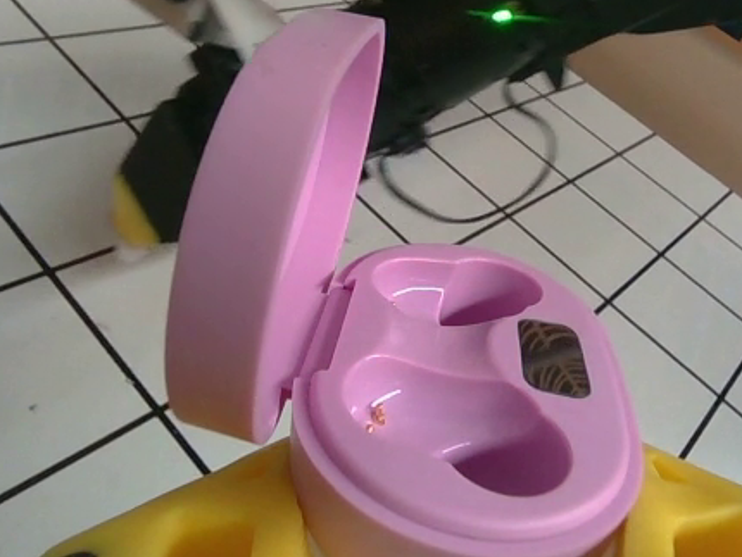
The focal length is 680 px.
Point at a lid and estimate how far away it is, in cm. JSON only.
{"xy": [270, 202], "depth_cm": 6.4}
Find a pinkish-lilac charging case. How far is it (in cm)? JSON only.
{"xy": [466, 444], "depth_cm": 7.7}
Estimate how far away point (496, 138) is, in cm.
61.3
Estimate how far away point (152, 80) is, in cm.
49.4
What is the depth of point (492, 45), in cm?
25.1
